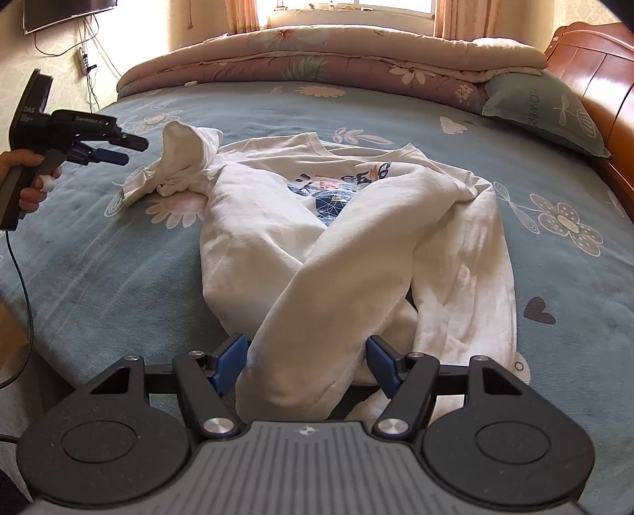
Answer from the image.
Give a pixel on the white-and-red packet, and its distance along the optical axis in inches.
I'd need a view that shows the white-and-red packet, and this one doesn't.
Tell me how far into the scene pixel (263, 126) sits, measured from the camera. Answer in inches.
Pixel (263, 126) has a depth from the camera of 21.5 inches.
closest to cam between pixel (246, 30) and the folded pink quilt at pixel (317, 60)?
Of pixel (246, 30) and the folded pink quilt at pixel (317, 60), nearest the camera position is the folded pink quilt at pixel (317, 60).
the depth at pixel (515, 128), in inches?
From where the picture was taken, pixel (515, 128) is about 25.3 inches away.
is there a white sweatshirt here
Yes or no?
Yes.
